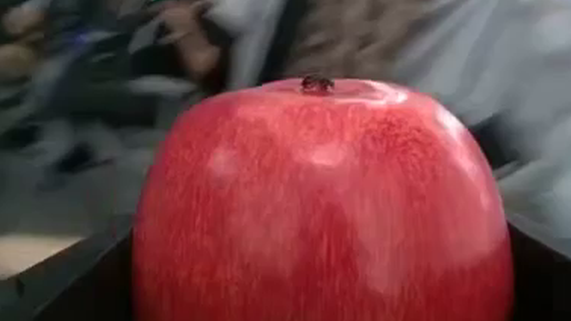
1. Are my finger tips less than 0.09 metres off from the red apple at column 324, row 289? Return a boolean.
true
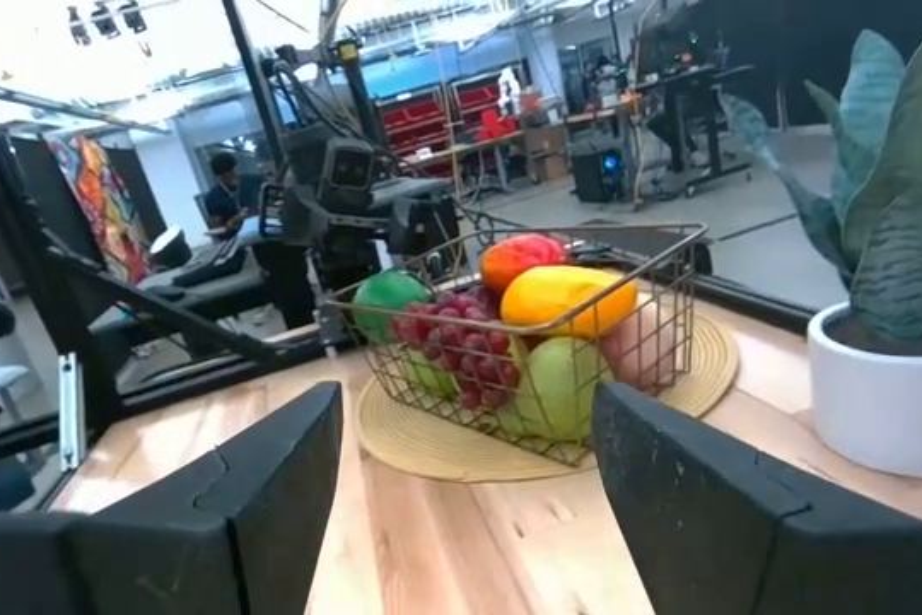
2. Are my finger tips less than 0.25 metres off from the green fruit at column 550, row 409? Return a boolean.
false
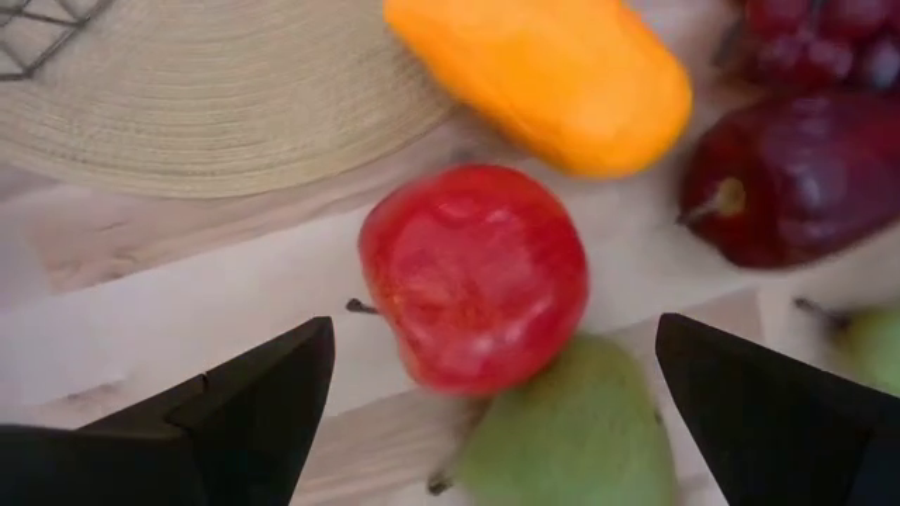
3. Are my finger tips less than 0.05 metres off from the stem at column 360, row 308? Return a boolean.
false
